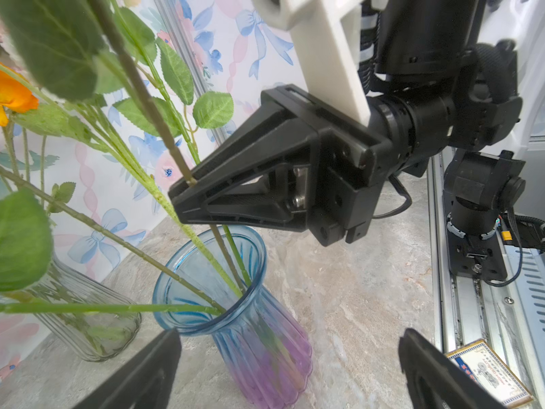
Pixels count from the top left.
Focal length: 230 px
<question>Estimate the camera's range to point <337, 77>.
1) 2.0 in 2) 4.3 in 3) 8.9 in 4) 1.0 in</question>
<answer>2)</answer>
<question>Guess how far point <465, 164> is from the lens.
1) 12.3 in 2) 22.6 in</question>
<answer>1)</answer>
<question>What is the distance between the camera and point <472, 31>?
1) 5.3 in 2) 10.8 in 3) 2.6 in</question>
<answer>1)</answer>
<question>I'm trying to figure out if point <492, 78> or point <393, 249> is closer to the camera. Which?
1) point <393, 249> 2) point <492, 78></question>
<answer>2)</answer>
